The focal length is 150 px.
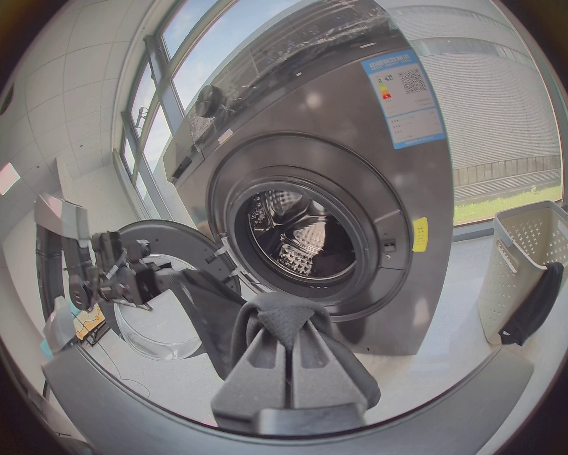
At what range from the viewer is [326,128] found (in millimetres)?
165

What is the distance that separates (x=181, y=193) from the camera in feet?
1.286

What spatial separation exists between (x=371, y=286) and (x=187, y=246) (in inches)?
16.97

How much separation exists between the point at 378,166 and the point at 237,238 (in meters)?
0.339

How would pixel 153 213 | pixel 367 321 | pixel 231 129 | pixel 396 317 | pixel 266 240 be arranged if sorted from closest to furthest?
pixel 231 129 < pixel 396 317 < pixel 367 321 < pixel 266 240 < pixel 153 213

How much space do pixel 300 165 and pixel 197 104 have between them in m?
0.223

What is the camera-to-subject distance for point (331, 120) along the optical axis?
0.156m

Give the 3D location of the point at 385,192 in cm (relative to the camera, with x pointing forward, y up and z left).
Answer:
(17.4, 4.5, -13.0)

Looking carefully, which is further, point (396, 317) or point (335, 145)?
point (396, 317)

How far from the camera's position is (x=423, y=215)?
0.156 meters

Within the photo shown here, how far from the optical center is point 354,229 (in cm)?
22.0

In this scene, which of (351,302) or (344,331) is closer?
(351,302)

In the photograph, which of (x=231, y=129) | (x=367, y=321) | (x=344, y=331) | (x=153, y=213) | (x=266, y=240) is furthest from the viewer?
(x=153, y=213)

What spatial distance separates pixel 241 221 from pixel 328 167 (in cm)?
25.3

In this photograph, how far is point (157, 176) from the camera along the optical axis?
1803mm

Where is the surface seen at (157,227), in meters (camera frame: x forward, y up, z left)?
(0.313, 0.002, 0.312)

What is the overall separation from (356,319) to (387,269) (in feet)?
0.585

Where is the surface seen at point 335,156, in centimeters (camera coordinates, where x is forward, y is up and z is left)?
(18.1, 9.2, -6.6)

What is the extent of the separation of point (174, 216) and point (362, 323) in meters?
2.542

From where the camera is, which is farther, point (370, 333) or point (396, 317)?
point (370, 333)

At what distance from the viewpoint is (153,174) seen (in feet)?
6.064

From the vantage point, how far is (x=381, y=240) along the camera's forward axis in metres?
0.211

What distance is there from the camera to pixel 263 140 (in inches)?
8.37
